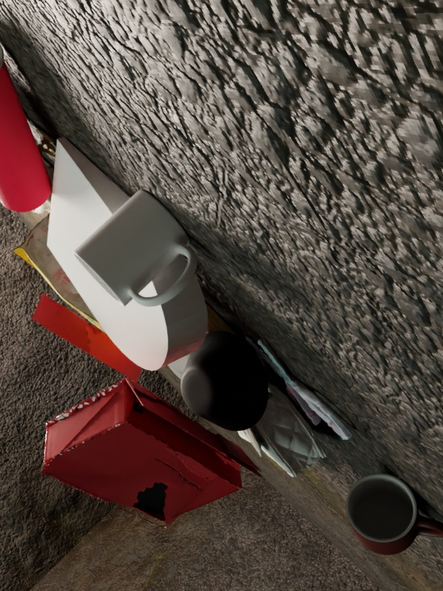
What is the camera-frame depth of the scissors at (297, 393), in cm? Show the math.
Edge pixels: (248, 339), (349, 440)
True size across the line of sight: about 16.0 cm
Apparent size = sqrt((349 - 248)^2 + (440 - 339)^2) = 143 px
Focal length: about 750 px
Distance from the camera = focal length * true size / apparent size = 750 * 16.0 / 143 = 83.9 cm
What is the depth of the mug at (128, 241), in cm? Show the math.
Edge pixels: (108, 218), (180, 293)
True size across the line of sight: about 10.0 cm
Apparent size = sqrt((180 - 108)^2 + (293 - 218)^2) = 104 px
Distance from the camera = focal length * true size / apparent size = 750 * 10.0 / 104 = 72.1 cm
